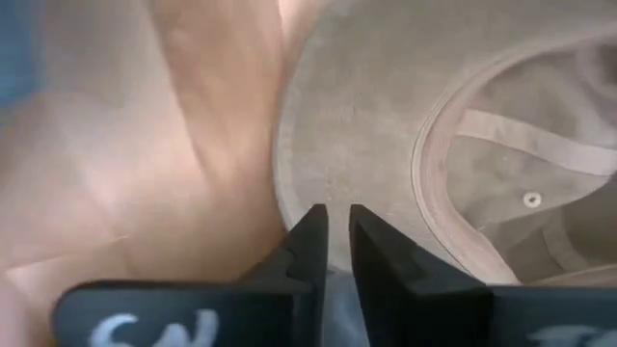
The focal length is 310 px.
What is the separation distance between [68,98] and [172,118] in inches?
1.45

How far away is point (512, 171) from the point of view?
0.525 ft

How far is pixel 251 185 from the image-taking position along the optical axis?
0.496 ft

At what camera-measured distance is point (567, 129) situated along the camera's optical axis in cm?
14.7

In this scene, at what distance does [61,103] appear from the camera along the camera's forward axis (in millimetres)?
119

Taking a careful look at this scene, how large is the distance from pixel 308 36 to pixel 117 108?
0.271 ft

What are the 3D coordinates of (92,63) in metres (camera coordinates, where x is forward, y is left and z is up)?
(0.116, 0.081, 0.041)

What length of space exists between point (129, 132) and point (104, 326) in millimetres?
111

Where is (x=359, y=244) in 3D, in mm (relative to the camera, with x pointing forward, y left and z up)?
(91, -15, -21)

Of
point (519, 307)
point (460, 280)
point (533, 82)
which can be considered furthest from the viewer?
point (533, 82)

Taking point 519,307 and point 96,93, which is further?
point 96,93

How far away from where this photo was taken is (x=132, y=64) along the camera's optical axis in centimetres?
12.0

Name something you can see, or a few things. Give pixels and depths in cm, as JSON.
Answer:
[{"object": "beige hat", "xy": [386, 126], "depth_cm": 14.4}]

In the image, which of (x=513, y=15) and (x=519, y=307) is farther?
(x=513, y=15)

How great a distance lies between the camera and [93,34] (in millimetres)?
113

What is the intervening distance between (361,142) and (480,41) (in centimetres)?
6.4

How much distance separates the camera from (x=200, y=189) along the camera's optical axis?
0.146m

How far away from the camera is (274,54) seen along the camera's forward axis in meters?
0.132
